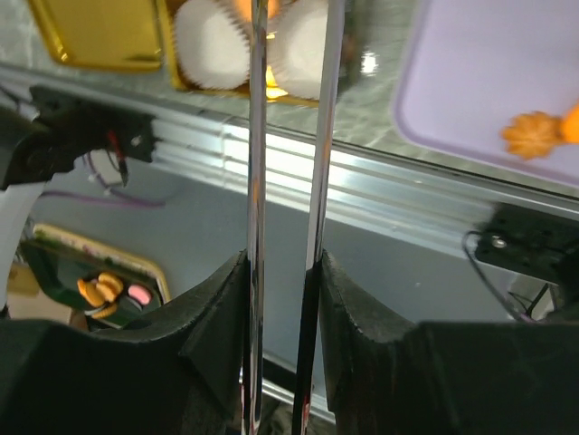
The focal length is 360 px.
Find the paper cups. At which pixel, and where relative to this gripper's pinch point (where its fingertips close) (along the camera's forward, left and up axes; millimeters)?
(213, 45), offset (202, 78, 187)

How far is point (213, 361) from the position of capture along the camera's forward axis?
0.271ft

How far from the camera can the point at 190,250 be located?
22.09 inches

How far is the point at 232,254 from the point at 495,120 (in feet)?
1.232

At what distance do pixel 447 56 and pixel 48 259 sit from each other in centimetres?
80.3

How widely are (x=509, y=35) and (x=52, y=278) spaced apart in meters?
0.889

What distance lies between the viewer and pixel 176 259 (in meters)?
0.589

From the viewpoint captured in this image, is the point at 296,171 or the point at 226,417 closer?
the point at 226,417

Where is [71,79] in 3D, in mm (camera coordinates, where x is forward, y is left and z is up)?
(465, 299, 180)

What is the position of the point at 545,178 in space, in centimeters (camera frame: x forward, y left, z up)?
(31.1, -22.0, 3.3)

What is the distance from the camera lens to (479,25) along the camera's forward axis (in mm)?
274

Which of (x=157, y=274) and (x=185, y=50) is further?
(x=157, y=274)

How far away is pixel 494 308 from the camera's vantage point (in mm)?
411

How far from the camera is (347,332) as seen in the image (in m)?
0.068

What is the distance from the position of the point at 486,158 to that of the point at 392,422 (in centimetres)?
33.5

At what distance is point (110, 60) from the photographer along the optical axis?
42.4 cm

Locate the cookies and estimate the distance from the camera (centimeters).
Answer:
(534, 134), 28.9 centimeters

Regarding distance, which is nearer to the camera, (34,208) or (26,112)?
(26,112)

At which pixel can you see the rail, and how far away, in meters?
(408, 195), 0.374 meters

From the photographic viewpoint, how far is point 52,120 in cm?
42.3
